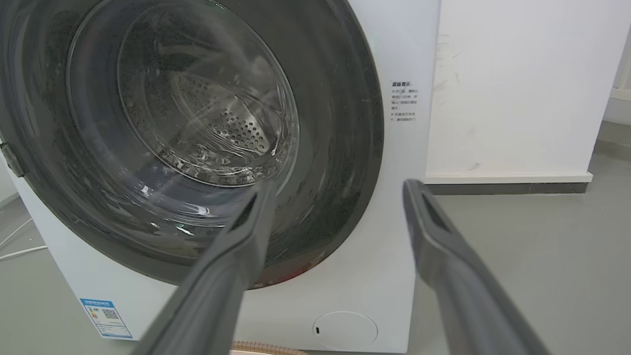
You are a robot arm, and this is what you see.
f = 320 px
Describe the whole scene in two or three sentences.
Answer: A white front-loading washing machine with a large round, dark-rimmed glass door stands on a grey floor. Two dark, blurry gripper fingers reach in from the bottom of the view, and a plain white panel stands to the right. A blue-and-white label is stuck near the machine's lower left corner.
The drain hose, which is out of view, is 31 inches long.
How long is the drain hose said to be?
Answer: 31 inches
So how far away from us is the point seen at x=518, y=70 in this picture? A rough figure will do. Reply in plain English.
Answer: Estimated at 0.79 meters.
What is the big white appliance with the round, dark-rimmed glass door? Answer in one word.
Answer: Washer
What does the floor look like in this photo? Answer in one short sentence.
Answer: The floor is plain and grey.
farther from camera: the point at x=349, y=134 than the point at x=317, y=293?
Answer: no
